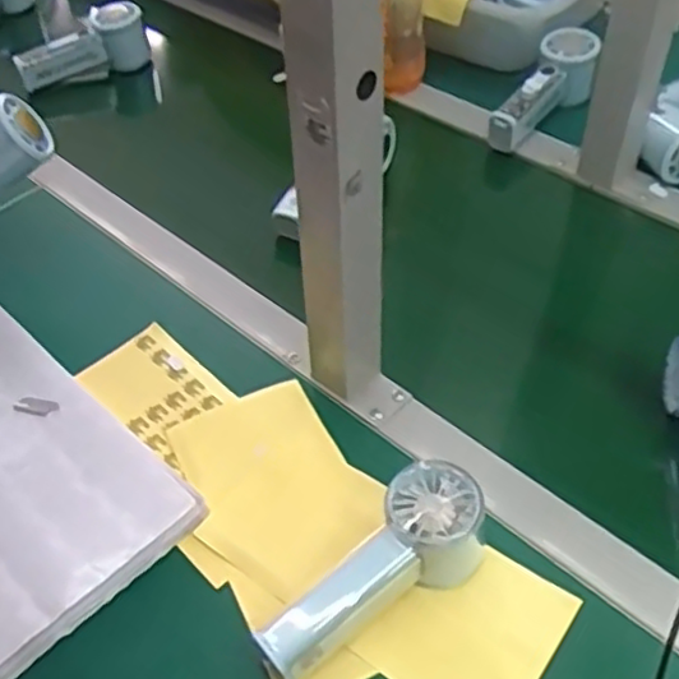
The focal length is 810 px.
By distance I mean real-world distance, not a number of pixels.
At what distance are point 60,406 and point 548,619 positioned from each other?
353mm

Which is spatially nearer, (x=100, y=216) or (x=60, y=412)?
(x=60, y=412)

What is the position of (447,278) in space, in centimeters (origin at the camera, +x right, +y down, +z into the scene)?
(19.5, -10.9, 149.4)

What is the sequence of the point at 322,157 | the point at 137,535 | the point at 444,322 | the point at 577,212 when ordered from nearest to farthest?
the point at 322,157 < the point at 137,535 < the point at 577,212 < the point at 444,322

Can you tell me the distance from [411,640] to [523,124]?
1.743 ft

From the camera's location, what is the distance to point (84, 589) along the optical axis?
482 mm

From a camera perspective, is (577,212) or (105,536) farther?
(577,212)

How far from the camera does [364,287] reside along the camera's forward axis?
21.04 inches

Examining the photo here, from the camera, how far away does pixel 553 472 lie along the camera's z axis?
1036mm

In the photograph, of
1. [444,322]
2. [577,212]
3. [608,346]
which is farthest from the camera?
[444,322]

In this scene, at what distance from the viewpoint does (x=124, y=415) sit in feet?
1.938

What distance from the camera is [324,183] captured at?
465 mm

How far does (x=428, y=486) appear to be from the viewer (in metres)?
0.475

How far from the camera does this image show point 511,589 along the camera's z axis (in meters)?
0.486

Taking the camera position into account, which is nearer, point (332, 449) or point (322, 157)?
point (322, 157)

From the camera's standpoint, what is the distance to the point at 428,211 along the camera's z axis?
1412 mm

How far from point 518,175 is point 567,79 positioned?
0.108 m

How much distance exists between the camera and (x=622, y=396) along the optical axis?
0.939 metres

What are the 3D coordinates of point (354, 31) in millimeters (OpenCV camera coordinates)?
(7, -150, 401)

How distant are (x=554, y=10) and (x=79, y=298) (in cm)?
62.0

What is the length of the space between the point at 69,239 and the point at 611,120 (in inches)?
21.77

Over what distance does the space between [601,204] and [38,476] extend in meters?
0.579

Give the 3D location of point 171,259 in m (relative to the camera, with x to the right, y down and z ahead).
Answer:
(-0.205, -0.097, 0.981)
